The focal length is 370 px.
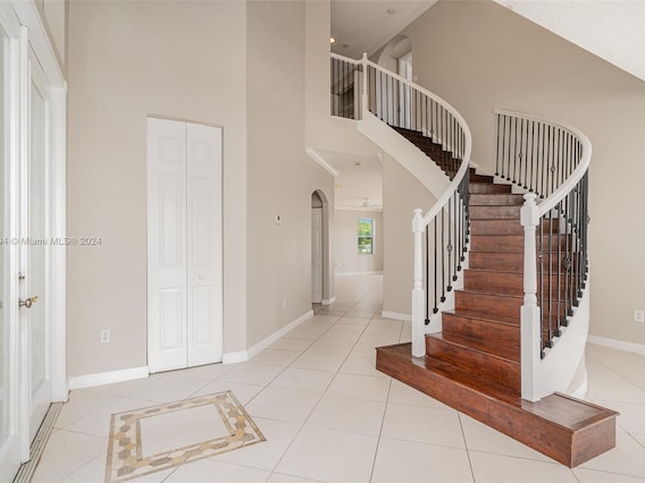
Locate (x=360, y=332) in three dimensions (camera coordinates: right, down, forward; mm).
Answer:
(521, 1258, 5076)

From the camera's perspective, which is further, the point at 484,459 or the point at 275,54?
the point at 275,54

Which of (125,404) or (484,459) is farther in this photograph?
(125,404)

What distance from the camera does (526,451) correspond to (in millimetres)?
2188

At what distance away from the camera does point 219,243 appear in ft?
12.3

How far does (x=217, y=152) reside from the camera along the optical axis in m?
3.76

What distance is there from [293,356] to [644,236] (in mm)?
4054

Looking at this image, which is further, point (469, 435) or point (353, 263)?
point (353, 263)

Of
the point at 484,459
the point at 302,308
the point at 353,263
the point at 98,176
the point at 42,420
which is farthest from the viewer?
the point at 353,263

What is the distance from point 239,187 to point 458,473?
3.03 metres

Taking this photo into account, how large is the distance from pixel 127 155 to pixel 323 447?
288 centimetres

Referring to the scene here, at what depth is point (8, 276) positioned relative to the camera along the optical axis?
1.90 meters

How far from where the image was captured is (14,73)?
200 cm

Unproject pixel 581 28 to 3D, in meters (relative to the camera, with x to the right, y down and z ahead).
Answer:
(1.81, -1.48, 2.58)

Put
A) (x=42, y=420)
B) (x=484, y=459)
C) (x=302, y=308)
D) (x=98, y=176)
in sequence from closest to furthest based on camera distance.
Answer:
(x=484, y=459)
(x=42, y=420)
(x=98, y=176)
(x=302, y=308)

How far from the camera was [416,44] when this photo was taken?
278 inches

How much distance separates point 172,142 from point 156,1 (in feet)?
4.21

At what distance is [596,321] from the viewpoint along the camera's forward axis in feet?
14.6

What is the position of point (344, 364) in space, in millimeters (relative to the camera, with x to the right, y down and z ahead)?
(224, 1259, 3768)

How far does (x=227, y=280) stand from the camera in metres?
3.77

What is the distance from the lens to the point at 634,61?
307cm

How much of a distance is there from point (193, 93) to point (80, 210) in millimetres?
1500

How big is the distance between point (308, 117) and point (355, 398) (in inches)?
153
